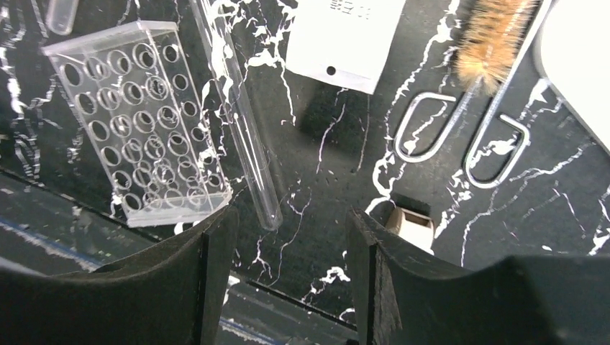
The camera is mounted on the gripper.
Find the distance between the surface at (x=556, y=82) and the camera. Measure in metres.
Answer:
Around 0.168 m
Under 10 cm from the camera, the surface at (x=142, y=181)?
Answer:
No
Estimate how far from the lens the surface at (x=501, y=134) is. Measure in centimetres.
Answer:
Around 19.3 cm
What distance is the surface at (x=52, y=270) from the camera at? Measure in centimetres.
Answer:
Around 34.4 cm
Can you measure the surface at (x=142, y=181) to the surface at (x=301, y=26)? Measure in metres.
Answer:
Around 0.183 m
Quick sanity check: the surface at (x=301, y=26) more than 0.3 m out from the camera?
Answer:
No
